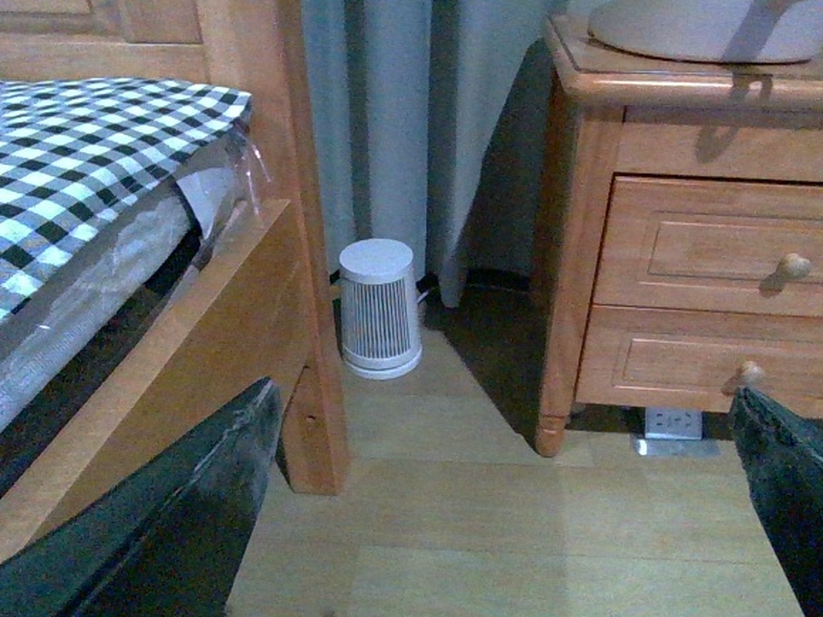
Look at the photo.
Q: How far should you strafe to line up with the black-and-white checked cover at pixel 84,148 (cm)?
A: left 20.8 cm
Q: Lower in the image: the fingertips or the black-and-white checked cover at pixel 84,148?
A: the fingertips
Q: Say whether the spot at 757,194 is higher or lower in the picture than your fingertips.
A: higher
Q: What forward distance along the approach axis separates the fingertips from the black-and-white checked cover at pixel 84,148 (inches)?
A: around 8.7 in
